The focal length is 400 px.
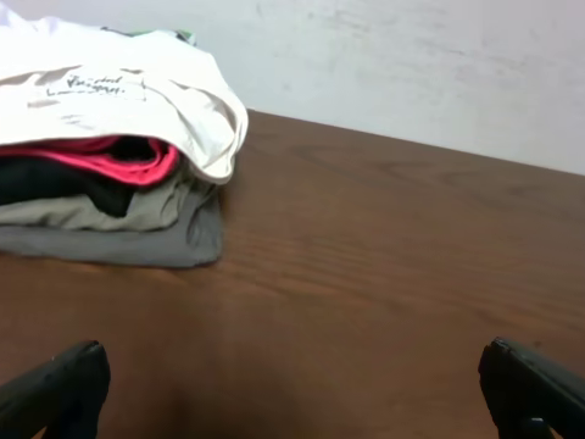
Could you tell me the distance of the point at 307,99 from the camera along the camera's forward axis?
22.89 inches

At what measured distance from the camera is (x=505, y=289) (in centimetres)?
37.5

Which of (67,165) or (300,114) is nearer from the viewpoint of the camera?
(67,165)

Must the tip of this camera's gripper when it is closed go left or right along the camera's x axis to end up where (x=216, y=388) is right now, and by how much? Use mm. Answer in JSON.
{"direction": "left", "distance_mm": 47}

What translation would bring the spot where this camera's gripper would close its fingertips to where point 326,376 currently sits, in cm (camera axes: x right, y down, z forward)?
(2.2, 7.1, 16.8)

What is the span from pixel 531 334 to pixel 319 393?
0.21 m

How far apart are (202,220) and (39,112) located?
0.14m

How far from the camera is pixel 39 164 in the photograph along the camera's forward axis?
0.837 ft

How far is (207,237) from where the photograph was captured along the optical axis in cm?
31.9

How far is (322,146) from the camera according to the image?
538 millimetres

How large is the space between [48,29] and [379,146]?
418 millimetres

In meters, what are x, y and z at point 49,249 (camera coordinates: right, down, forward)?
(-0.172, 0.021, 0.281)

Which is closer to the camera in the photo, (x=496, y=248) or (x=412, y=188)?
(x=496, y=248)

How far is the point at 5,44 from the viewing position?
0.860 feet

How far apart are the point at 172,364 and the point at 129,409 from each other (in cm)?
3.5

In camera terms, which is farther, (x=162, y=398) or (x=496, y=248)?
(x=496, y=248)

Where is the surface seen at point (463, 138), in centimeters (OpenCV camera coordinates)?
(27.1, -12.8, 62.1)

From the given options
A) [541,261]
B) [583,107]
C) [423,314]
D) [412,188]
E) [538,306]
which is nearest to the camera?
[423,314]

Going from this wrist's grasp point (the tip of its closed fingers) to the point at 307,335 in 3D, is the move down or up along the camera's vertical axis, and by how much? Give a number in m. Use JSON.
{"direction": "down", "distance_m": 0.050}

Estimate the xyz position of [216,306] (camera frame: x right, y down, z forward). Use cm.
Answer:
(-5.6, 6.4, 29.0)

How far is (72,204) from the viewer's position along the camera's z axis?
0.891ft

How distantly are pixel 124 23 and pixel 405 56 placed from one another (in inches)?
14.93

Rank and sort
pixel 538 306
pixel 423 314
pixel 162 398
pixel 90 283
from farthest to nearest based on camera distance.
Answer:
pixel 538 306 → pixel 423 314 → pixel 90 283 → pixel 162 398

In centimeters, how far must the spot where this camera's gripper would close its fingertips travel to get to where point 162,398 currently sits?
17.0

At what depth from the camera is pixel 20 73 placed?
24.4cm

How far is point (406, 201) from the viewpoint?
46.8cm

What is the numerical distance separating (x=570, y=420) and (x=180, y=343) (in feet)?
0.77
